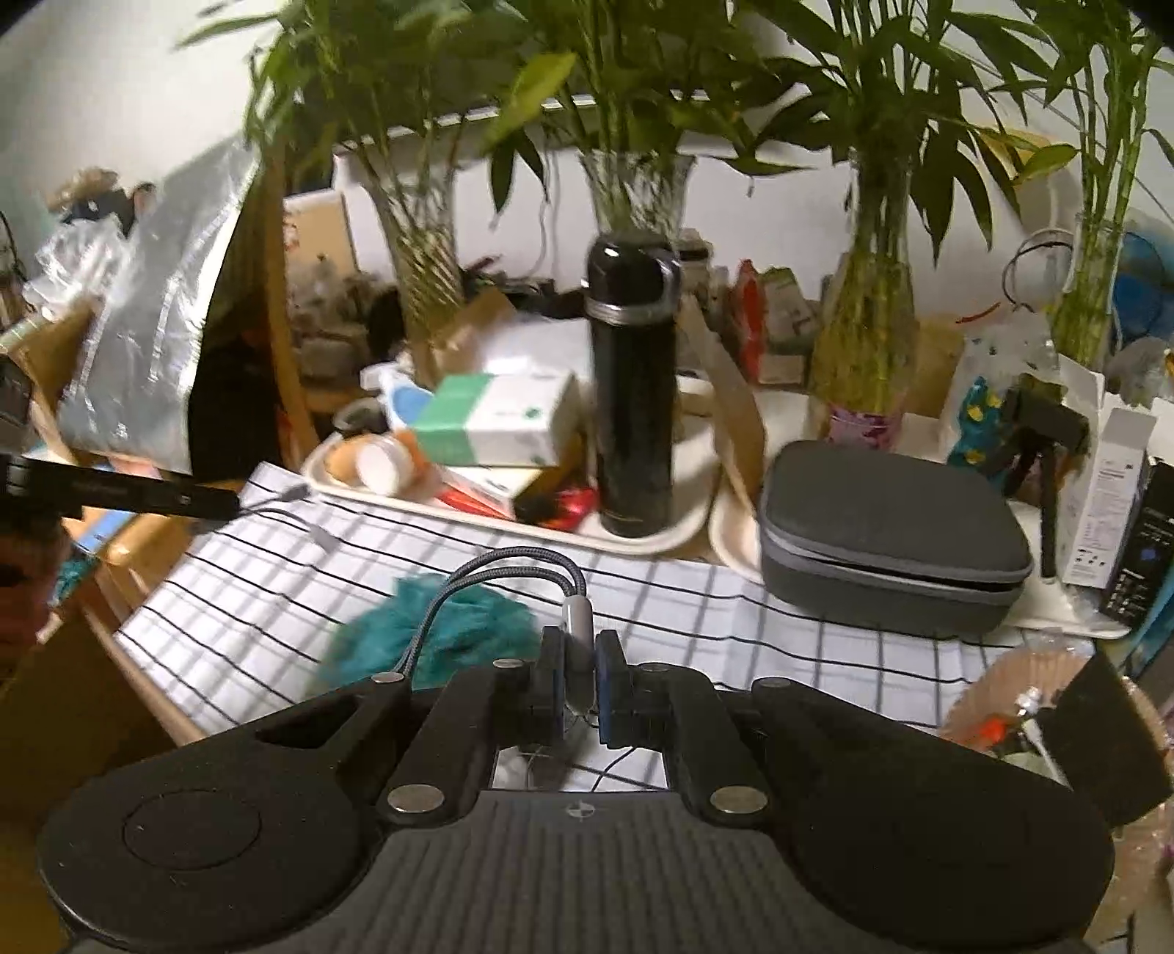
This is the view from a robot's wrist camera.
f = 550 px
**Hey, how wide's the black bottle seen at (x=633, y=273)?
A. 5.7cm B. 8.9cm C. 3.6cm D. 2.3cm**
A

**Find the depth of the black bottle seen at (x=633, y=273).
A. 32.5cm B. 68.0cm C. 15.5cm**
A

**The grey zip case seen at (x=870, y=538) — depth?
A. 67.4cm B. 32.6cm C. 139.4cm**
B

